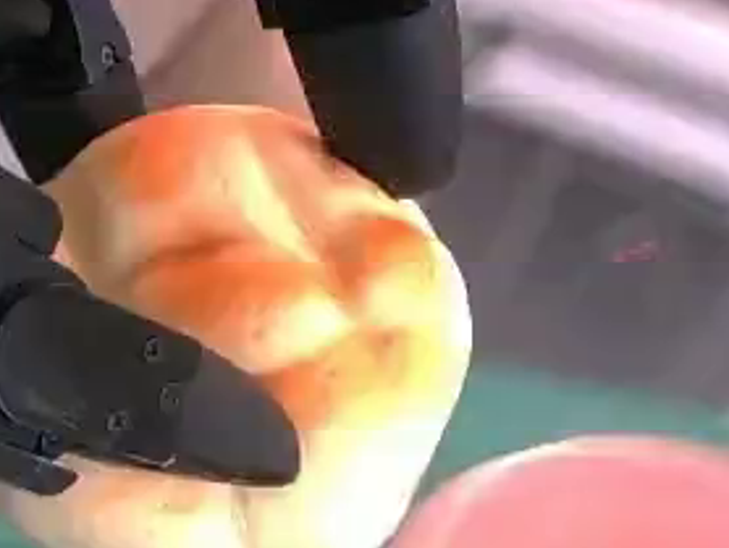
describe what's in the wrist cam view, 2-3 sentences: Black robotic fingers are holding a round, bread-like item with a golden-brown top and pale sides. A rounded pink object sits at the bottom right, with a green surface behind it. The rest of the background is a blurry dark grey area with pale, pinkish bands at the top right.
How far from the roll seen at column 260, row 339 is the point at column 61, row 376? 5 cm
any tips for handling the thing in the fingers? Use a light, even grip, since it looks like soft bread and could get squashed.
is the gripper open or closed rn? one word Closed
